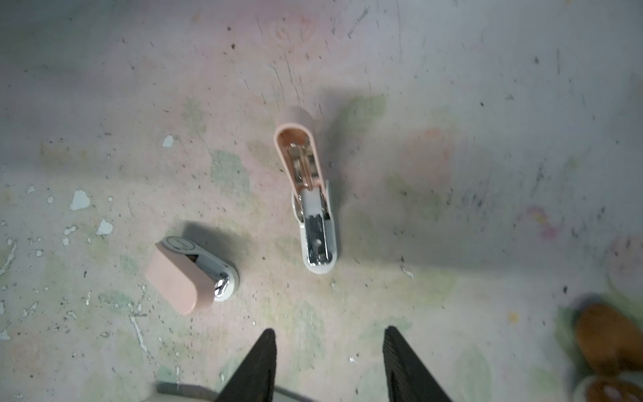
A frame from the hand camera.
Question: With pixel x growing to the right, is the gripper's x-coordinate smaller or larger than the closed pink stapler seen at (188,278)'s in the camera image?
Answer: larger

Question: If some code reports x(the open pink-and-white plastic stapler seen at (315,223)) > x(the closed pink stapler seen at (188,278)) for this photo, which way across the image, left or right, does its x-axis run?
Answer: right

